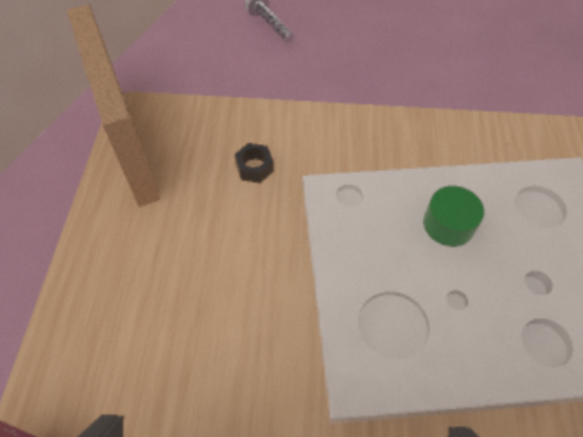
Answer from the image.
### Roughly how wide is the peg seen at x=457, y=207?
0.02m.

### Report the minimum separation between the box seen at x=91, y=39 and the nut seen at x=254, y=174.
0.04m.

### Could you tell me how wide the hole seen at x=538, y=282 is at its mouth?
0.01m.

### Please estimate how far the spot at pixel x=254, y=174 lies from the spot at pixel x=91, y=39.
0.09m.

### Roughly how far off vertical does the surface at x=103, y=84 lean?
90°.

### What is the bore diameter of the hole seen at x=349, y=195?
0.01m.

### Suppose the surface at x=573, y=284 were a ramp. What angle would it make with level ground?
0°.

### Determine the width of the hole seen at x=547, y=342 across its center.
0.02m.

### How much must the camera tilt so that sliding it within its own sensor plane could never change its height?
32°.

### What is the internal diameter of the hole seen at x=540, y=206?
0.02m.

